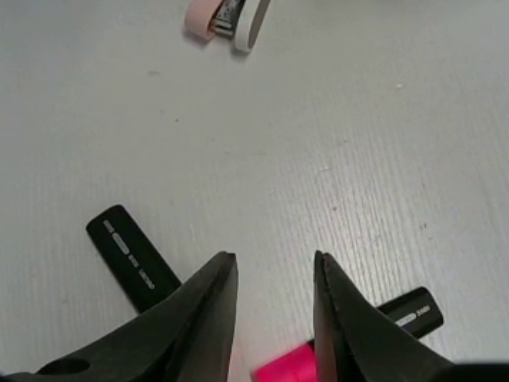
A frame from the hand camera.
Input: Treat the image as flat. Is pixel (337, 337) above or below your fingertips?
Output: Below.
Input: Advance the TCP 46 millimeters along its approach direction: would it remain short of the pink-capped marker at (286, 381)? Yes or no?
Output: No.
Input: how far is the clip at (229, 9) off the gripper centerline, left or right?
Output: 4 centimeters to the left.
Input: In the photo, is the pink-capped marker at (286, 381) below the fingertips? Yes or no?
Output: Yes.
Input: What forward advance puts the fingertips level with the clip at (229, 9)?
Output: Approx. 22 centimeters.
